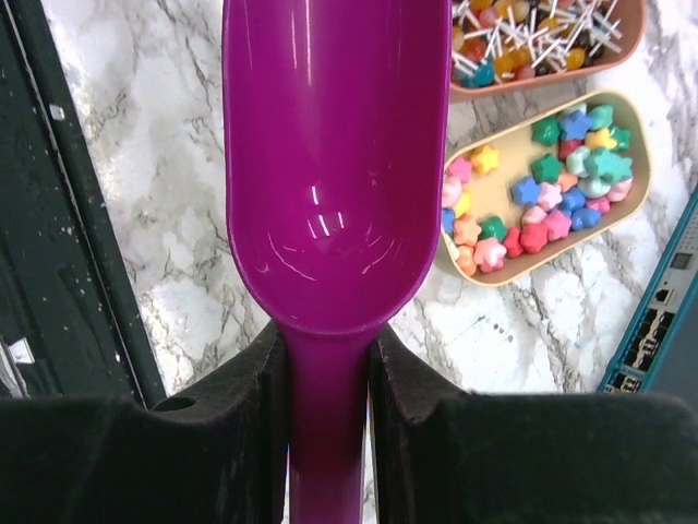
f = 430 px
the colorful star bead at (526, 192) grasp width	2 centimetres
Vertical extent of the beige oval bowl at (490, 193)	4 centimetres
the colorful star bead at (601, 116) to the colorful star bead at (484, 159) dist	10 centimetres
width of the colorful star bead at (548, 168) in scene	2 centimetres
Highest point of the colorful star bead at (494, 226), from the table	2 centimetres
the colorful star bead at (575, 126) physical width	2 centimetres
